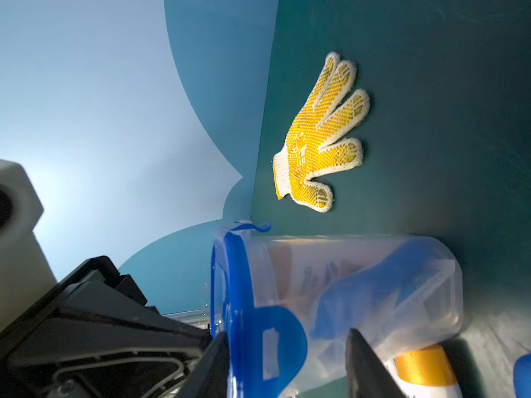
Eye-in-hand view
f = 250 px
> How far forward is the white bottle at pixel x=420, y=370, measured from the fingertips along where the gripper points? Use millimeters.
around 34 millimeters
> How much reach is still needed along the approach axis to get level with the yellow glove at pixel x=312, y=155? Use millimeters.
around 260 millimeters
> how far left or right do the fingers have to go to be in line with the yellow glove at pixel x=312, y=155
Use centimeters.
right: 3.8 centimeters
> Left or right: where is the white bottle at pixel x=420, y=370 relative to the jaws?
right
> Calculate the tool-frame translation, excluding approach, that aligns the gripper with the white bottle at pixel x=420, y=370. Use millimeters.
right: 86 millimeters; down: 67 millimeters
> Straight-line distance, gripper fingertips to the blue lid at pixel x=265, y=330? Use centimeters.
around 0.9 centimeters
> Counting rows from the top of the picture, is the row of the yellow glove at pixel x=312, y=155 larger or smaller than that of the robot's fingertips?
smaller
